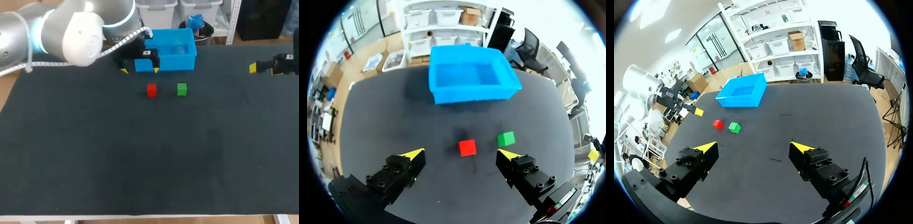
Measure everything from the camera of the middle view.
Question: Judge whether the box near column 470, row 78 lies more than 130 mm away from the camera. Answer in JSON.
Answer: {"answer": true}

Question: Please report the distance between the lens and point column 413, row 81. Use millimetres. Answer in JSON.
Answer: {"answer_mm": 261}

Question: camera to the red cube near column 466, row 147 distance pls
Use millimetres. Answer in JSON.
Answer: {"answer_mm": 188}

